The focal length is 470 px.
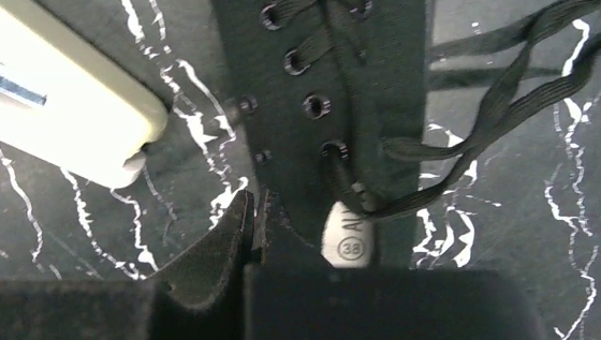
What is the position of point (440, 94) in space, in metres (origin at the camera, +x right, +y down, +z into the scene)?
(0.064, -0.034, 0.213)

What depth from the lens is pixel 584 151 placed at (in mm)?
231

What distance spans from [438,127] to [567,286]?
13.0cm

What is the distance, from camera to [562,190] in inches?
9.46

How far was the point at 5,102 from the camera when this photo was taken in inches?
7.11

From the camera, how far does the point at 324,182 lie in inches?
6.44

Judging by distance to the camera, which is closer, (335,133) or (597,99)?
(335,133)

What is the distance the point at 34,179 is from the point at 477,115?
0.684ft

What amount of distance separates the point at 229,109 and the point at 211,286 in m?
0.14

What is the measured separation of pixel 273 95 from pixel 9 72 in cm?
10.5

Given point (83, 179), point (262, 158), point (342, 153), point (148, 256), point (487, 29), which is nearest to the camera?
point (342, 153)

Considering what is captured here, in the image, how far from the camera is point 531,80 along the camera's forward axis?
21.2cm

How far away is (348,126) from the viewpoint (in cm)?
15.1

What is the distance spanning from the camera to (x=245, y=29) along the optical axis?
155 millimetres

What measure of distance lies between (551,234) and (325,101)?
16.9 centimetres

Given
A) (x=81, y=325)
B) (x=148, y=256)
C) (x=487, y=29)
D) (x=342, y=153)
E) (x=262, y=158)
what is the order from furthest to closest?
(x=148, y=256), (x=487, y=29), (x=262, y=158), (x=342, y=153), (x=81, y=325)

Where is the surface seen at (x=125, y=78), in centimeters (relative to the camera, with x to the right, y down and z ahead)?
(-7.4, -3.8, 19.1)

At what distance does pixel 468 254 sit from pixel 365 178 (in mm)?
134

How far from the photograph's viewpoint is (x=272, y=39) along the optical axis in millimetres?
154

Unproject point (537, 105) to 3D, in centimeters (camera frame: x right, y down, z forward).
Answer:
(10.8, -3.0, 21.5)

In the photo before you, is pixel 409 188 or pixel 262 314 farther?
pixel 409 188

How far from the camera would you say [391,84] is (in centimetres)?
17.0

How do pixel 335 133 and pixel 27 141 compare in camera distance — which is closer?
pixel 335 133
